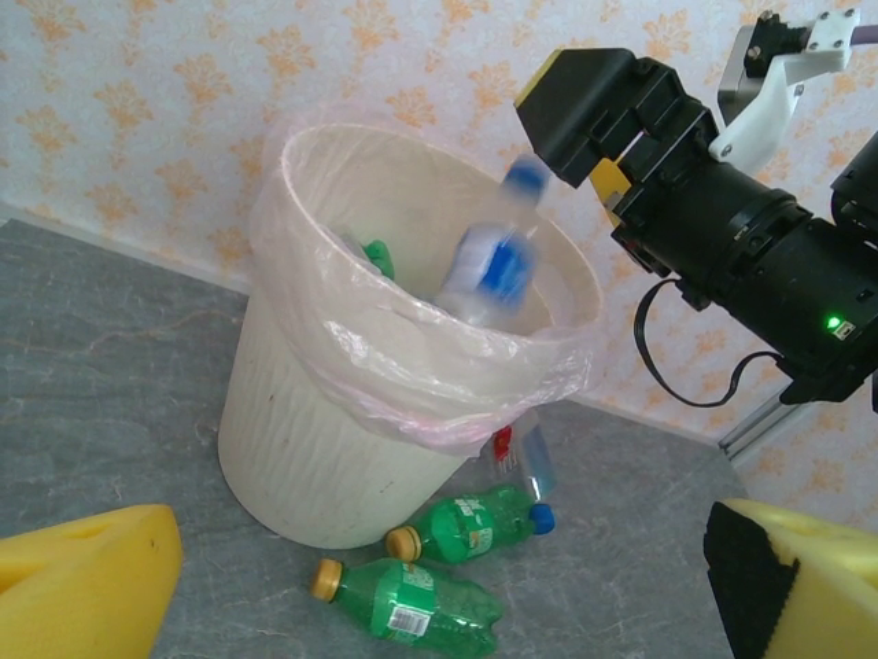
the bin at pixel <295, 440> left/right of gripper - left
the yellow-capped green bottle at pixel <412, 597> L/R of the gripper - left
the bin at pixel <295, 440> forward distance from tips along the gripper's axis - 25.3 cm
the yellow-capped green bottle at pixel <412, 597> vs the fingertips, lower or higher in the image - lower
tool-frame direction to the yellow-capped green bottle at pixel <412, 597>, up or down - down
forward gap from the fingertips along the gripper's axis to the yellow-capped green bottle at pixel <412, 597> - 22.3 cm
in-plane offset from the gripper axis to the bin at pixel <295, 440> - left 10.6 cm and down 17.4 cm
